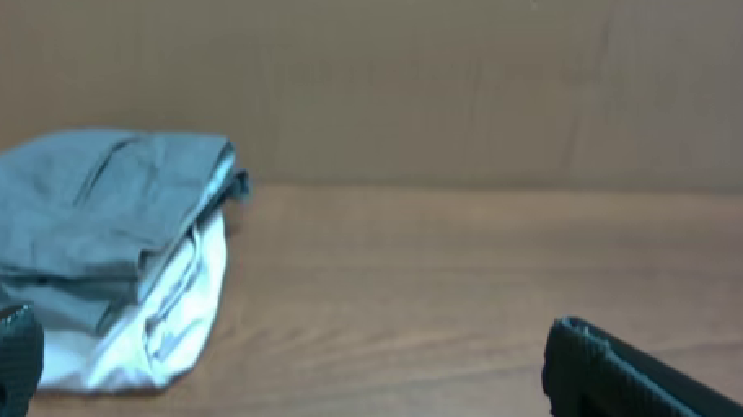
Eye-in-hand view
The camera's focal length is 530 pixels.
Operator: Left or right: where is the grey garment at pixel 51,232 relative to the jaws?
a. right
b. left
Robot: b
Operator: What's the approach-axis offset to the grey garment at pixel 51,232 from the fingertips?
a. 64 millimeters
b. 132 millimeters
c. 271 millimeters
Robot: c
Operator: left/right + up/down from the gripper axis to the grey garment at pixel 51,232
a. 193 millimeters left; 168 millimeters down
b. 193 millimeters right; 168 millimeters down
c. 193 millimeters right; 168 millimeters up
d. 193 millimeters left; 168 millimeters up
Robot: a
